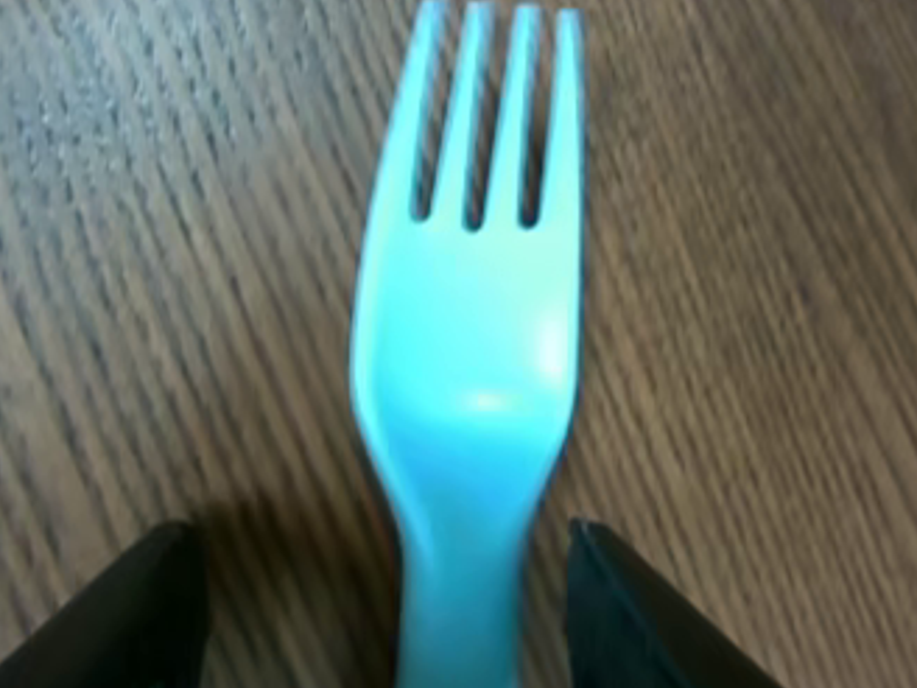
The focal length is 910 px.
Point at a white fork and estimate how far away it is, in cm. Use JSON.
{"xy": [465, 317], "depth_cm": 10.6}
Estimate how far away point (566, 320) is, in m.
0.108
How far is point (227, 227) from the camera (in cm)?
10.4
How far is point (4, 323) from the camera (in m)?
0.099
